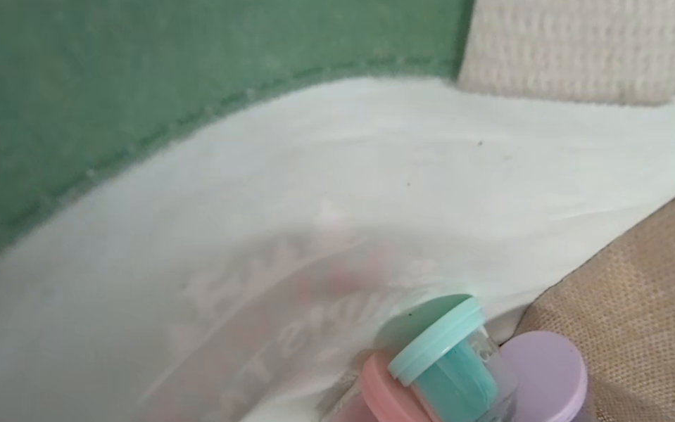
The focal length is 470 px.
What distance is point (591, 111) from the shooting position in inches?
3.38

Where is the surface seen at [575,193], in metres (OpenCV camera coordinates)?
(0.058, -0.004, 0.110)

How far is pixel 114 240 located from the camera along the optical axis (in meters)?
0.071

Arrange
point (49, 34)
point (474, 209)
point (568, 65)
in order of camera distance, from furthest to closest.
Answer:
1. point (474, 209)
2. point (568, 65)
3. point (49, 34)

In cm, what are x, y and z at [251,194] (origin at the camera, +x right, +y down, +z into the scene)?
(-1.3, -0.2, 8.0)

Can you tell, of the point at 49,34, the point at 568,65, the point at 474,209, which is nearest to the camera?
the point at 49,34

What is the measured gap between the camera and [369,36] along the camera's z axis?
0.228 ft

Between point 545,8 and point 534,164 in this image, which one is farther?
point 534,164

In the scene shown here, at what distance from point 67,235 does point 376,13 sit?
50mm

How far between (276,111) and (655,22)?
5.9cm

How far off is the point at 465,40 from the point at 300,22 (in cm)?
2.6

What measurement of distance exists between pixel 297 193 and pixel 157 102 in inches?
1.18

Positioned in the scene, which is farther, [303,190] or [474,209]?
[474,209]

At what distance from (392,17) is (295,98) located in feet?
0.057

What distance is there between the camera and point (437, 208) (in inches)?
4.21

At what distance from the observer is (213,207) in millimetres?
77

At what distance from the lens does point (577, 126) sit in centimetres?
8.9

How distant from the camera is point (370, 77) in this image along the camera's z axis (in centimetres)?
7.2

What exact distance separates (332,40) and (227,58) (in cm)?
1.5

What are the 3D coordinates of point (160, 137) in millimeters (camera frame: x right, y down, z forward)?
(-23, -9, 66)

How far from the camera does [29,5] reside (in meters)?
0.056

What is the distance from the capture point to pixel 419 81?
77mm

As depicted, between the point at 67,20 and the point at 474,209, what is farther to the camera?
the point at 474,209
